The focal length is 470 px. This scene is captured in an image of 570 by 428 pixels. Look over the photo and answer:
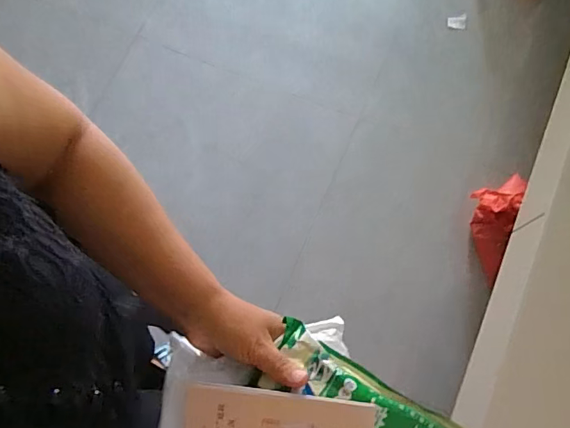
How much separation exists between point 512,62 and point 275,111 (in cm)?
84.5

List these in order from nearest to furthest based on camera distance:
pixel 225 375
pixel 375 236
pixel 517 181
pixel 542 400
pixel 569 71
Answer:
pixel 225 375 < pixel 542 400 < pixel 569 71 < pixel 517 181 < pixel 375 236

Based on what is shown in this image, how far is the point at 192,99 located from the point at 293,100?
36.2cm

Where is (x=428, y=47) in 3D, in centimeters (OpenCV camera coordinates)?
(51.4, -60.0, 174.0)

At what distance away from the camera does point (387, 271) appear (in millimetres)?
1559

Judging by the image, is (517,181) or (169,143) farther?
(169,143)

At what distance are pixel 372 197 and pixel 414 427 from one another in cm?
128.7

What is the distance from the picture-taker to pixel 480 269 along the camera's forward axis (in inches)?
54.82

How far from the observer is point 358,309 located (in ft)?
5.014

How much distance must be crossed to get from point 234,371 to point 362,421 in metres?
0.123

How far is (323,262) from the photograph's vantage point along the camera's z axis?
62.45 inches

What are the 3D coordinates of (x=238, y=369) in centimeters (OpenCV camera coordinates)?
(-4.4, 14.5, 42.7)

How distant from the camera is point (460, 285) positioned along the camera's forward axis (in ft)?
4.720

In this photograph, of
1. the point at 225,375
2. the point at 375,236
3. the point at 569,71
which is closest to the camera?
the point at 225,375

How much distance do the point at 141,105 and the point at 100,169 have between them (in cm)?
138.2

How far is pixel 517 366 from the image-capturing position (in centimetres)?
98.1

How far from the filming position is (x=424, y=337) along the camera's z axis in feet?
4.662

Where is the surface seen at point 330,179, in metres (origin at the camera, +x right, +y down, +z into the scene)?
(0.157, -0.120, 1.666)

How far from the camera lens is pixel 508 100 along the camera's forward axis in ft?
5.478

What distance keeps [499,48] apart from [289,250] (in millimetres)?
1026

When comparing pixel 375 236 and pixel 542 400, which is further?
pixel 375 236

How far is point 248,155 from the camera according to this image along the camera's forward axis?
66.26 inches

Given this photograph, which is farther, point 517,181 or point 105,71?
point 105,71
